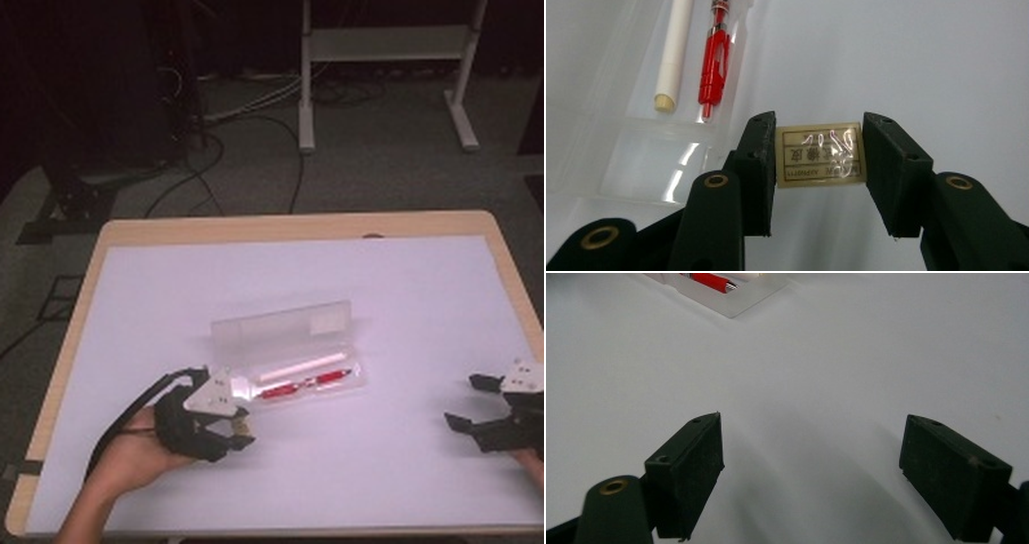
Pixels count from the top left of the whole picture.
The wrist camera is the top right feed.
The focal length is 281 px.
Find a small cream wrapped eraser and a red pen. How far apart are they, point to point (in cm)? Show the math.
Small cream wrapped eraser: pixel (819, 155), depth ≈ 9.6 cm
Red pen: pixel (717, 39), depth ≈ 17.6 cm
Offset in the image plane ≈ 8.4 cm
Depth offset = 17.6 - 9.6 = 8.0 cm
Straight-line distance = √(offset in the image plane² + depth offset²) = √(8.4² + 8.0²) = 11.6 cm
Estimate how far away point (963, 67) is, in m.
0.171
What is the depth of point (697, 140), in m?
0.166
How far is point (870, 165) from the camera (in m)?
0.092
